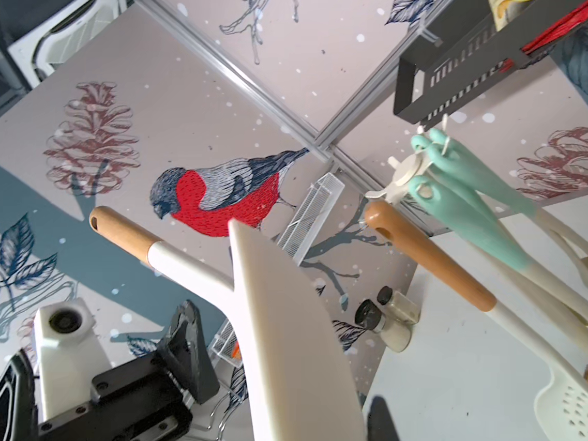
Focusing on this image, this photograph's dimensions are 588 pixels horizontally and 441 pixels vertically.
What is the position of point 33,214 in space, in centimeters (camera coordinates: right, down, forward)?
(-48.4, -1.2, 75.9)

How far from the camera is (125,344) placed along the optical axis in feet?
2.510

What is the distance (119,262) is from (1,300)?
18.1cm

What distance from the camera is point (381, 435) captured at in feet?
0.257

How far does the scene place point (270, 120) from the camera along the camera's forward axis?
0.948 m

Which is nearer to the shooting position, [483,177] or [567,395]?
[483,177]

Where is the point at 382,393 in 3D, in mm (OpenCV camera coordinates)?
(208, 368, 779)

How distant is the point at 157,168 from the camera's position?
2.771 feet

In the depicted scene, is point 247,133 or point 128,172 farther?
point 247,133

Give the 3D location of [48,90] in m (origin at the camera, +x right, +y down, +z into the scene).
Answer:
(-0.489, -0.248, 0.804)

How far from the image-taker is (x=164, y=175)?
0.847 m

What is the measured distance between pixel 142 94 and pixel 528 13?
31.22 inches

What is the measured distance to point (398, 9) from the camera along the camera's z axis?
58.3 cm

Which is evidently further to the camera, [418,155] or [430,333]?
[430,333]

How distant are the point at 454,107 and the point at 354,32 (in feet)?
0.975

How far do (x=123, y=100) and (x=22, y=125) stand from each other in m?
0.181

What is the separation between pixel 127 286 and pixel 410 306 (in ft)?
2.036

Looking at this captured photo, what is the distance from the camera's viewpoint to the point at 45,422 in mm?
276

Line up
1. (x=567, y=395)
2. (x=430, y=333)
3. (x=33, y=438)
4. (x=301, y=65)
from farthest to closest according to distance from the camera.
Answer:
(x=301, y=65)
(x=430, y=333)
(x=567, y=395)
(x=33, y=438)

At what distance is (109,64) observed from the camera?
2.783 feet

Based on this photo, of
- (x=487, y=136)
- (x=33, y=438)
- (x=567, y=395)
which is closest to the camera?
(x=33, y=438)

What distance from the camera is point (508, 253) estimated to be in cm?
23.5

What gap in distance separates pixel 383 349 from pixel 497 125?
0.603 metres
